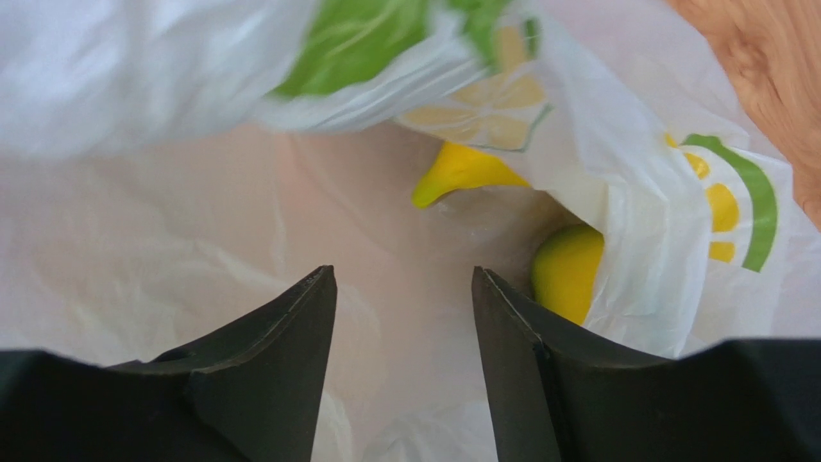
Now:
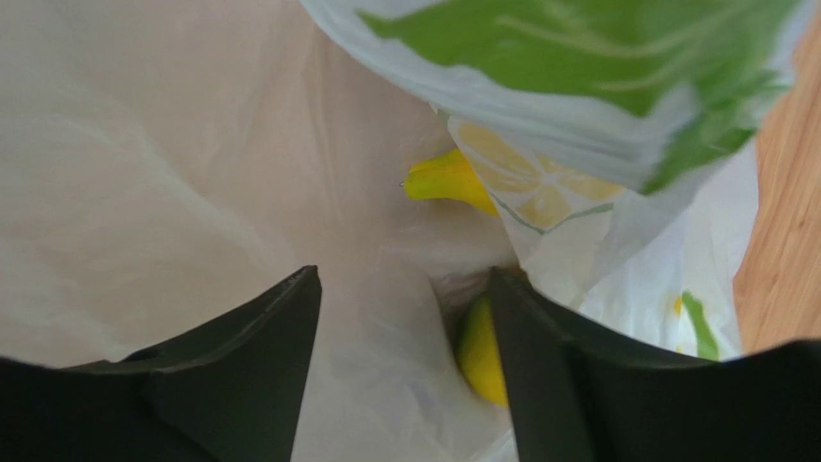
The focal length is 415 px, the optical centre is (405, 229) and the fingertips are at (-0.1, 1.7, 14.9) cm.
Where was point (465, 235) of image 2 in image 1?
[489, 214]
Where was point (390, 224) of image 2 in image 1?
[431, 236]
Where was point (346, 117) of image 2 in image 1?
[349, 179]
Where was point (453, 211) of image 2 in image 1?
[471, 201]
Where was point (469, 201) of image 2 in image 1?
[476, 184]
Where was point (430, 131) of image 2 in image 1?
[414, 152]
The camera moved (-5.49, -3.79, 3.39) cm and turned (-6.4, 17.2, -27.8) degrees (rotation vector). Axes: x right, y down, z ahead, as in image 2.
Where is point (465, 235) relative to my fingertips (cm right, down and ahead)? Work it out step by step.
Match in image 1: (489, 214)
Lens distortion: small
Corrected for the turn = (489, 214) rotated by (6.4, -17.2, 27.8) degrees = (376, 180)
Parallax in x = 376 - 465 = -89 px
Pixels from centre = 376 - 405 = -29 px
Depth = (focal length * move right - pixels from centre * move ahead) / parallax = (415 * (-5.49) - (-29) * 3.39) / (-89) = (-2278.35 - (-98.31)) / (-89) = -2180.04 / (-89) = 24.5 cm
Right of the camera = (x - centre x) * depth / focal length = (465 - 405) * 24.5 / 415 = 3.5 cm
Down from the camera = (y - centre y) * depth / focal length = (235 - 229) * 24.5 / 415 = 0.4 cm
From the fingertips = (right, down, depth) - fingertips = (3.5, 0.4, 24.5) - (-0.1, 1.7, 14.9) = (3.6, -1.3, 9.6) cm
Between the fingers? no
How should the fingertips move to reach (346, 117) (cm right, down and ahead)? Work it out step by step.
Match in image 1: (349, 179)
Lens distortion: small
Corrected for the turn = (349, 179) rotated by (6.4, -17.2, 27.8) degrees = (261, 72)
Parallax in x = 261 - 346 = -85 px
Pixels from centre = 261 - 405 = -144 px
Depth = (focal length * move right - pixels from centre * move ahead) / parallax = (415 * (-5.49) - (-144) * 3.39) / (-85) = (-2278.35 - (-488.16)) / (-85) = -1790.19 / (-85) = 21.1 cm
Right of the camera = (x - centre x) * depth / focal length = (346 - 405) * 21.1 / 415 = -3.0 cm
Down from the camera = (y - centre y) * depth / focal length = (117 - 229) * 21.1 / 415 = -5.7 cm
From the fingertips = (right, down, depth) - fingertips = (-3.0, -5.7, 21.1) - (-0.1, 1.7, 14.9) = (-2.9, -7.4, 6.2) cm
Between the fingers? no
